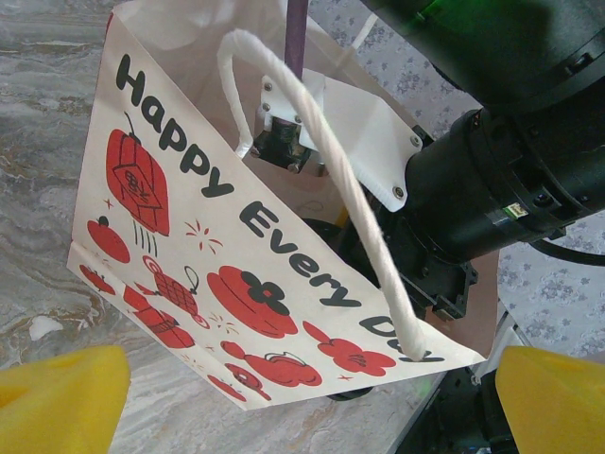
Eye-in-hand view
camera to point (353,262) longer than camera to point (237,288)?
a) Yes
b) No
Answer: b) No
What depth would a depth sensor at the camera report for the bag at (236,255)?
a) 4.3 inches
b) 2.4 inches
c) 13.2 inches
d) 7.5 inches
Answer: d) 7.5 inches
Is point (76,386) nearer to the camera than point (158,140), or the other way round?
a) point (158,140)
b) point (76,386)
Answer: b) point (76,386)
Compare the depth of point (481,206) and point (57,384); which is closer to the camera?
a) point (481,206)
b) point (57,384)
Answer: b) point (57,384)
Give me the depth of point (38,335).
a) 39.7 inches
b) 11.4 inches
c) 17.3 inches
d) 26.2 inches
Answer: b) 11.4 inches
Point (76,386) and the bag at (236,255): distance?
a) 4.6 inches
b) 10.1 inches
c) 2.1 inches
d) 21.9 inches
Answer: a) 4.6 inches
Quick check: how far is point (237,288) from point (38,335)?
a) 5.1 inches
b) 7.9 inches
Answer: b) 7.9 inches
